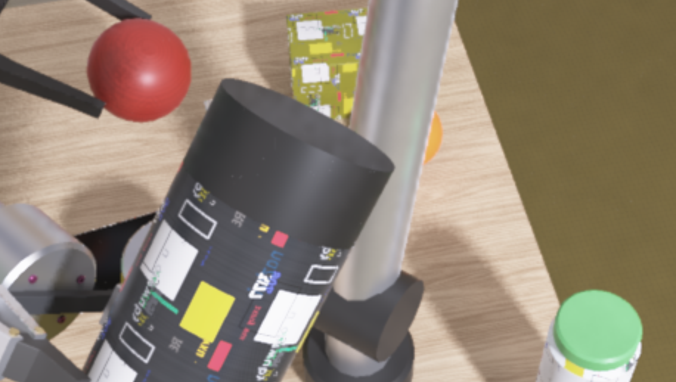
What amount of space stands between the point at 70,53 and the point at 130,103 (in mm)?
258

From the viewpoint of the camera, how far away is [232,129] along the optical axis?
492 mm

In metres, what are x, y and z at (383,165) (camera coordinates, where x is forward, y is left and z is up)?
(0.517, -0.020, 0.011)

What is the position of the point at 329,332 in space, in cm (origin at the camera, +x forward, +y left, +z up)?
(81.0, 0.6, -10.0)

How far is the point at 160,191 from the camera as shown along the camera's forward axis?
101.6 centimetres

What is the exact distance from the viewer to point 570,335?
2.431ft

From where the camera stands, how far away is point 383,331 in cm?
78.0

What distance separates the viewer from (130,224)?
0.984m

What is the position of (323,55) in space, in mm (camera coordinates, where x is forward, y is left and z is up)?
(1014, 12, 119)

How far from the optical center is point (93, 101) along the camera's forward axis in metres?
0.895

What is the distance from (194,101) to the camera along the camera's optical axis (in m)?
1.082

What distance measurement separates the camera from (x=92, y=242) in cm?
97.3

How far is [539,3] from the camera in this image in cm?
235.1
